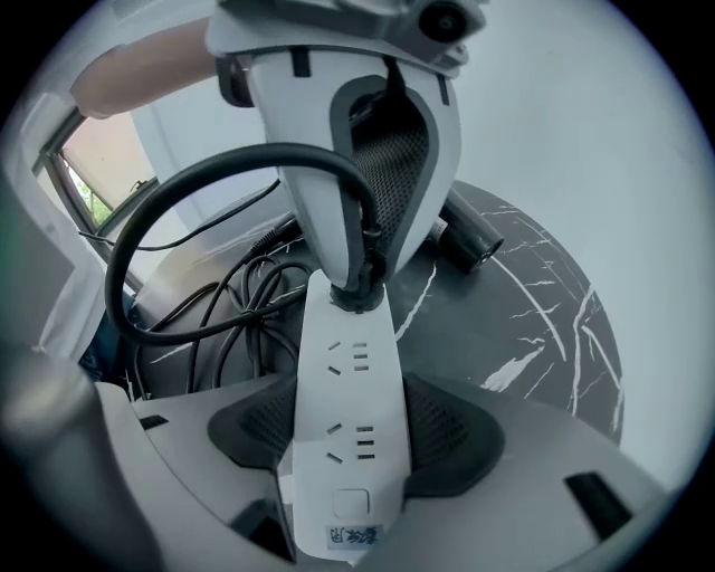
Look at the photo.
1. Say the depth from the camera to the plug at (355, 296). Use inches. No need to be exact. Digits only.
4
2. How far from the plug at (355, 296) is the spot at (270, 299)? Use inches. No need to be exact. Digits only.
4
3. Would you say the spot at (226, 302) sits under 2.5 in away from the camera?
No.
